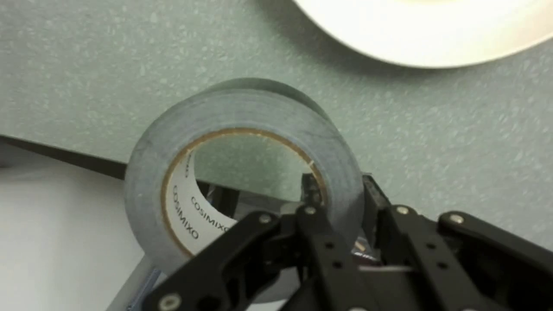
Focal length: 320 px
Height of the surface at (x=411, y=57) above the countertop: 3.3 cm.
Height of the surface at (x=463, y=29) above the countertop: 1.9 cm.
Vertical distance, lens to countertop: 26.2 cm.
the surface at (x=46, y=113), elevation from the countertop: 0.0 cm.
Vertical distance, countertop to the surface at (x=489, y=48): 3.1 cm.
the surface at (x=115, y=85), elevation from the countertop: 0.0 cm.
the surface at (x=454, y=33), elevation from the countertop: 2.1 cm.
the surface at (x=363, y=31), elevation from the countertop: 2.8 cm.
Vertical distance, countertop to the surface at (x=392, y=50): 3.2 cm.
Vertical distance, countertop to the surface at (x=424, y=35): 2.1 cm.
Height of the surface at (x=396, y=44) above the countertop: 2.8 cm.
